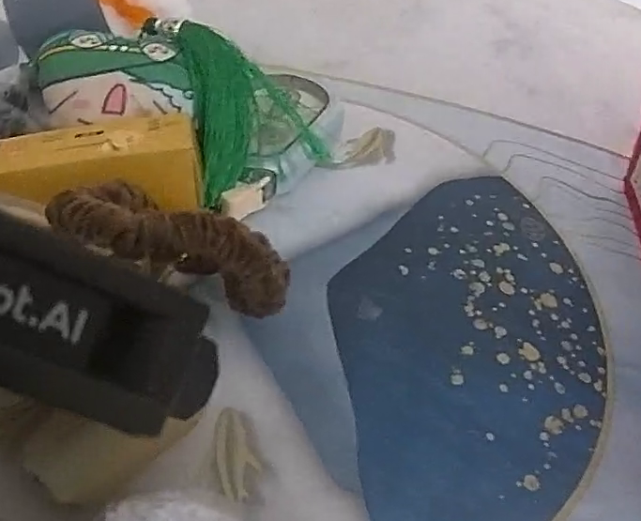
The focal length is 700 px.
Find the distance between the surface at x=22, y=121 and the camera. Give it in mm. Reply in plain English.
Along the camera's viewing axis, the surface at x=22, y=121 is 243 mm out.
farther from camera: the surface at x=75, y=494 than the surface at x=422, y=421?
No.
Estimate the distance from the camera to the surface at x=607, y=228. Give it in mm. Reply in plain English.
The camera sees the surface at x=607, y=228 at a depth of 294 mm.
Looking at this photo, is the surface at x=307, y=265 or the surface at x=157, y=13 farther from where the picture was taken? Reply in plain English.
Of the two, the surface at x=307, y=265 and the surface at x=157, y=13, the farther is the surface at x=157, y=13.
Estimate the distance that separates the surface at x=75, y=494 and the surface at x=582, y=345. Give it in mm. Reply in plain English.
The actual distance between the surface at x=75, y=494 and the surface at x=582, y=345 is close to 178 mm.
